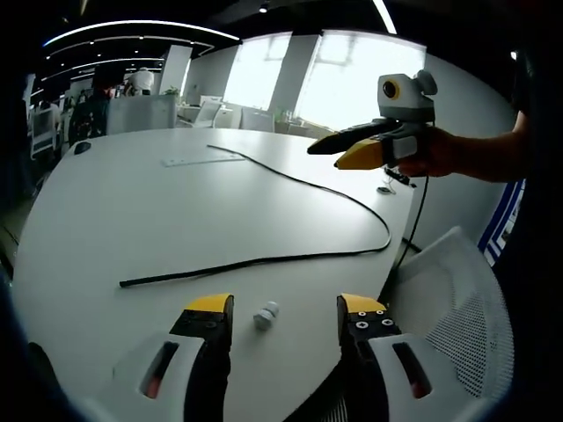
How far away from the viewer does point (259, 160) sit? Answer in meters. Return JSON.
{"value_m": 0.690}

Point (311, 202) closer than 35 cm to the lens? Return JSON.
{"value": false}

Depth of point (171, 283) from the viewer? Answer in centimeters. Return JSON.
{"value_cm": 18.8}

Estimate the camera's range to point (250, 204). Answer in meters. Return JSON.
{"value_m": 0.398}

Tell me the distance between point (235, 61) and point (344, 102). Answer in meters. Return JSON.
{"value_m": 3.716}

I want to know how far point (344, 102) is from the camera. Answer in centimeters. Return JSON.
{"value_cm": 234.9}

